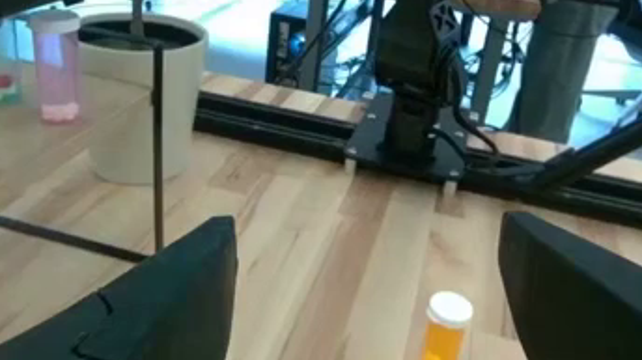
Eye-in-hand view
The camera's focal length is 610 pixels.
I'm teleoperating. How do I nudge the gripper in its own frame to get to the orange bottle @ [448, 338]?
right by 7.4 cm, down by 18.9 cm, forward by 21.2 cm
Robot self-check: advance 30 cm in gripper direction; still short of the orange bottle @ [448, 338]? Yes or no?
no
